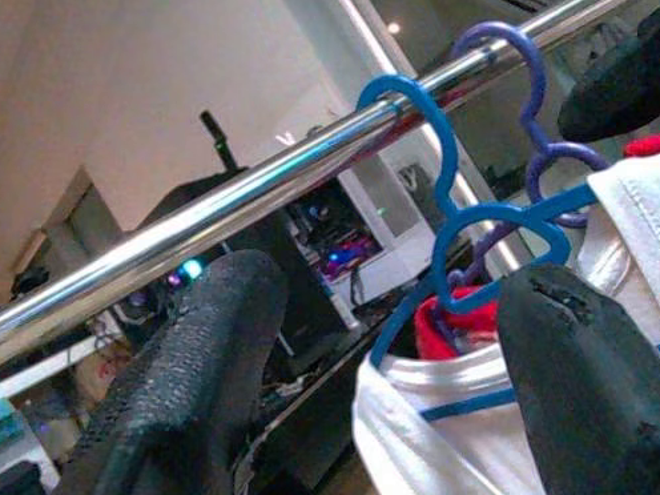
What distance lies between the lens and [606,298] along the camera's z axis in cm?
7.6

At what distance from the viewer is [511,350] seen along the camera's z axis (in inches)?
3.71

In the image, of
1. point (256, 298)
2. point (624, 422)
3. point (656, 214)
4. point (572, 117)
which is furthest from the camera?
point (572, 117)

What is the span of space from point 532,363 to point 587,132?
199 millimetres

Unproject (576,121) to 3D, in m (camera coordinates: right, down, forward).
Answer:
(0.115, -0.058, 0.248)

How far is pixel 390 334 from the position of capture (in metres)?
0.311

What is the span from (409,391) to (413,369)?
1.3cm

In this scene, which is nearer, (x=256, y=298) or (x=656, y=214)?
(x=256, y=298)

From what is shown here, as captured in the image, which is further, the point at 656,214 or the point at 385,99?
the point at 385,99

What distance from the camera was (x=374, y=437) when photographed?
0.967 feet

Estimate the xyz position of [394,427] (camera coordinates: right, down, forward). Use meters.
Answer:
(0.035, 0.097, 0.288)

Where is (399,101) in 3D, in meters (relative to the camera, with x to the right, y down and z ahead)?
(0.034, -0.071, 0.262)

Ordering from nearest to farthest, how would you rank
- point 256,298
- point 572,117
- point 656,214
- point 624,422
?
point 624,422 < point 256,298 < point 656,214 < point 572,117

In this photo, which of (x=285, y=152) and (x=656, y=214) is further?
(x=285, y=152)

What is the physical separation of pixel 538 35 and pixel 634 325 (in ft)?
0.832

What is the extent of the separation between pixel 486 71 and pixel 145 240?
0.184m

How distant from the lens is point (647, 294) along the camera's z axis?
0.206 m

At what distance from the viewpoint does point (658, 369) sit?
6.4 cm

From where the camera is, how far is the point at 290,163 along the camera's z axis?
9.86 inches

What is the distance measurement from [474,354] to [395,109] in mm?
127

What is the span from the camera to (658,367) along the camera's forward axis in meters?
0.064

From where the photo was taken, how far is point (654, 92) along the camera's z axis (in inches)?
8.44

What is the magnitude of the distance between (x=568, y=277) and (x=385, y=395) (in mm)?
219
